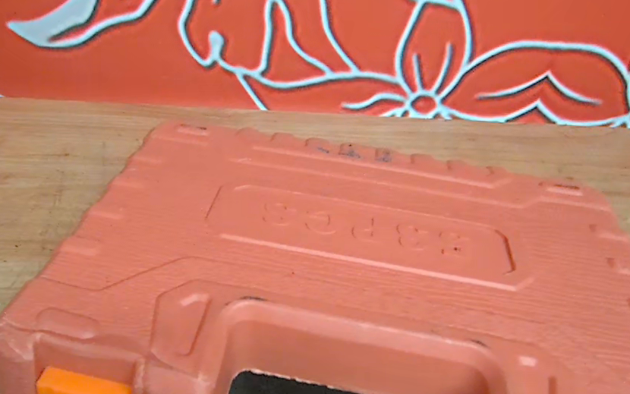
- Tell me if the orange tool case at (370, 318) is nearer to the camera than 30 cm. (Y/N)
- Y
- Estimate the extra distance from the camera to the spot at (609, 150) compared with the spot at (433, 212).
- 22.1 cm
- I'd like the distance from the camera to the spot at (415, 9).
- 47.3 cm
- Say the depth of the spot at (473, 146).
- 46.3 cm
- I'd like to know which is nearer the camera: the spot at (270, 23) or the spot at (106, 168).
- the spot at (106, 168)
